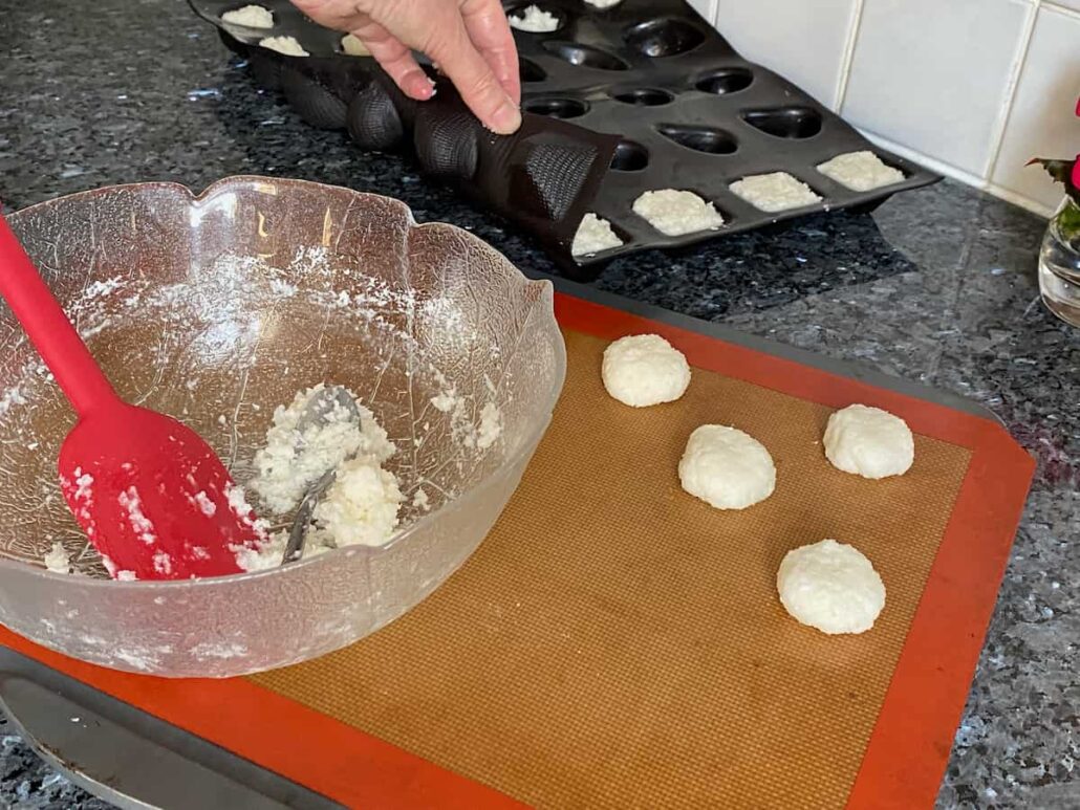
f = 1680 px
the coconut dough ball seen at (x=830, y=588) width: 4.6 centimeters
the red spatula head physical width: 6.5 centimeters
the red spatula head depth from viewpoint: 69.0 centimeters
